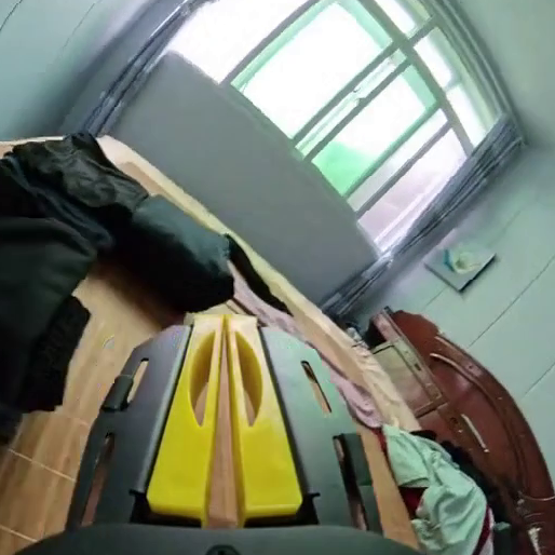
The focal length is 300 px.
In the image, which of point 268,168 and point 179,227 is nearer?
point 179,227

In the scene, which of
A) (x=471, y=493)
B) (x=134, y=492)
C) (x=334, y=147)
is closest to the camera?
(x=134, y=492)

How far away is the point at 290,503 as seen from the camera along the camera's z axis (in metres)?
0.06

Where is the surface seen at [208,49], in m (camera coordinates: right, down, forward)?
(-0.378, -1.549, 1.722)

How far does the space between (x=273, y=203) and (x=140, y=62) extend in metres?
1.33

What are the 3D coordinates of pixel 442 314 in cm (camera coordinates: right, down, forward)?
(125.0, 23.9, 214.8)

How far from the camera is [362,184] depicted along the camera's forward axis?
2401 millimetres

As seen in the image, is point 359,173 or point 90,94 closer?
point 90,94

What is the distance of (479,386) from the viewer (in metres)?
1.56

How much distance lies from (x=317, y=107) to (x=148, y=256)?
2003 mm

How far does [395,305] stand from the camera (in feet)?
8.35

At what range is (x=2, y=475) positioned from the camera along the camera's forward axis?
0.14 m

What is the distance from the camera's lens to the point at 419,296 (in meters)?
2.42

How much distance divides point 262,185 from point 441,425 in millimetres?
1904

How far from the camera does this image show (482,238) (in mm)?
2259

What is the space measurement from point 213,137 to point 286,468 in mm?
2162

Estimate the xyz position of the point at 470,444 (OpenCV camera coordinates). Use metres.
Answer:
(1.054, 0.805, 1.288)

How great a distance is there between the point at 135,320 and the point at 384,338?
6.814ft

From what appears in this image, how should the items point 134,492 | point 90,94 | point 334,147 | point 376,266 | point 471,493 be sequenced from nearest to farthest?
point 134,492 < point 471,493 < point 90,94 < point 334,147 < point 376,266

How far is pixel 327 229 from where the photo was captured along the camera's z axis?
2.44 metres

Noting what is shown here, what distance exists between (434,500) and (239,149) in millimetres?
2134

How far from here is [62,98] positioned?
1386mm

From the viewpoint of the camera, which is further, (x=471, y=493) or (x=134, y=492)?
(x=471, y=493)
